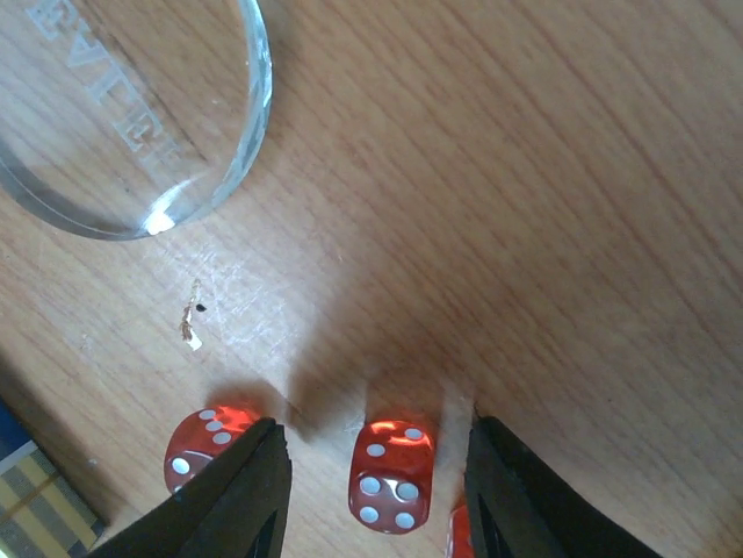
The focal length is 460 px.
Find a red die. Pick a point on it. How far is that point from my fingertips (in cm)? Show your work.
Where the fingertips would meet: pixel (377, 439), depth ≈ 9.5 cm
Red die: pixel (390, 481), depth ≈ 8.3 cm
Ahead = object depth − fingertip depth = 8.3 − 9.5 = -1.2 cm
Right of the fingertips ≈ 0.2 cm
Down from the fingertips ≈ 0.4 cm
Total distance = √(ahead² + right² + down²) = √((-1.2)² + 0.2² + 0.4²) = 1.3 cm
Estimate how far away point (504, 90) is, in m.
0.075
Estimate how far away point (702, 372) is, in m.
0.084
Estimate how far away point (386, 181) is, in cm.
8.3
